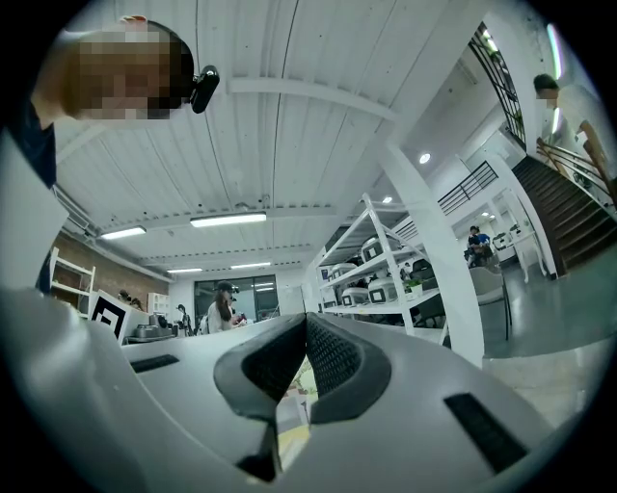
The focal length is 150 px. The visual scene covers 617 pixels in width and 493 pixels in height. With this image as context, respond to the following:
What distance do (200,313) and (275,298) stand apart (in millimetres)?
2791

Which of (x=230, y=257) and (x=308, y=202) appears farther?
(x=230, y=257)

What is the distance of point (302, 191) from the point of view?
7.554ft

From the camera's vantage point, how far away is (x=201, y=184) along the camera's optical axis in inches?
66.90

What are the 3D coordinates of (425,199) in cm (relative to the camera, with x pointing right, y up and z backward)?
(106.8, 39.8, -110.9)

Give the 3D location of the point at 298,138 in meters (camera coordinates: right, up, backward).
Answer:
(-0.131, 1.204, -1.461)

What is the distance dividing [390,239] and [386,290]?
1.658 feet

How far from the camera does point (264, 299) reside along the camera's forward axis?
14.334ft

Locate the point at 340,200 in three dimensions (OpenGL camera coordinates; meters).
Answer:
(0.575, 0.784, -2.617)

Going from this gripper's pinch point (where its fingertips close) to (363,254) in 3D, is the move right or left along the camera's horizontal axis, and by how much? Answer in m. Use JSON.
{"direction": "right", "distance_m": 0.571}

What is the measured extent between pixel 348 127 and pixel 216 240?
137.01 inches

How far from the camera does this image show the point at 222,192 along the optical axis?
1940 mm

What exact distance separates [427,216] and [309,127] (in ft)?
4.927

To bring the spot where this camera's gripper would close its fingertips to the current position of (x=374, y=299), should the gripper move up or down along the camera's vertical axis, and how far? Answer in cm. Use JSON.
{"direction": "down", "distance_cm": 56.2}

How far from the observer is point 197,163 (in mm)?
1398

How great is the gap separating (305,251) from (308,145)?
3154 mm

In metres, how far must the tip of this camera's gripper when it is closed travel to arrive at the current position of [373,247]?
1.406

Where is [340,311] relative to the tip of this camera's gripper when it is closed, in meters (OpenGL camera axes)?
(0.423, -0.869, -1.721)

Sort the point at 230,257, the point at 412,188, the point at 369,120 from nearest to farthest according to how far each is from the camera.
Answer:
the point at 412,188 → the point at 369,120 → the point at 230,257

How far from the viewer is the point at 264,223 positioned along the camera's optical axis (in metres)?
2.979

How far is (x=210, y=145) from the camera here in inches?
50.15

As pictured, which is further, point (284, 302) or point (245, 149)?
point (284, 302)

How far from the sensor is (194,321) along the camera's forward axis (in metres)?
3.924

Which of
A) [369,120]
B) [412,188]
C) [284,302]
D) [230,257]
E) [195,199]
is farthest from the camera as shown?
[284,302]

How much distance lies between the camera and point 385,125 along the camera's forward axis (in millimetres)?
1325

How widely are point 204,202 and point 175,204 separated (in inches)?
20.45

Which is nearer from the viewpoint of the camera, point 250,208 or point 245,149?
point 245,149
